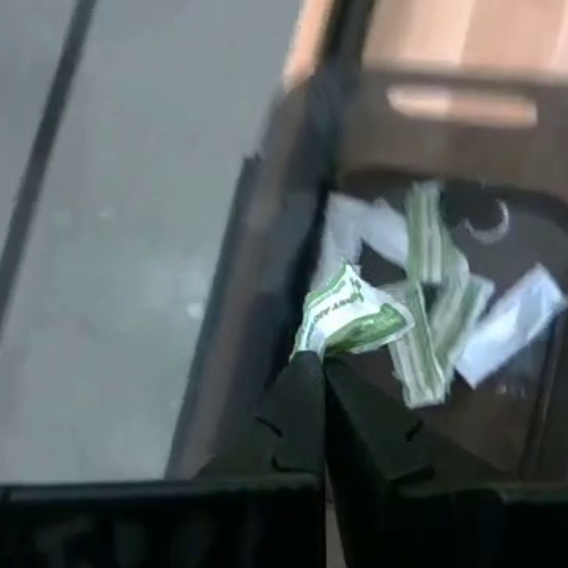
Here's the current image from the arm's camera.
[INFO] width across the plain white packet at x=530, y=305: 2 cm
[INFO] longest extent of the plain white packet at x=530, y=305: 6 cm
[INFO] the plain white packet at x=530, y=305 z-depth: 23 cm
